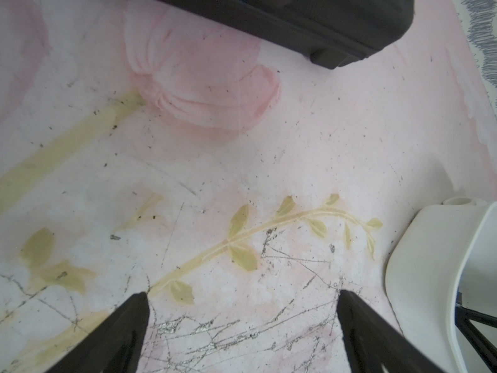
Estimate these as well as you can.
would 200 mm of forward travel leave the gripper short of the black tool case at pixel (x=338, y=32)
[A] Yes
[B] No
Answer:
B
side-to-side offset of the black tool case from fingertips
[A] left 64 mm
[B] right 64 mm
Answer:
B
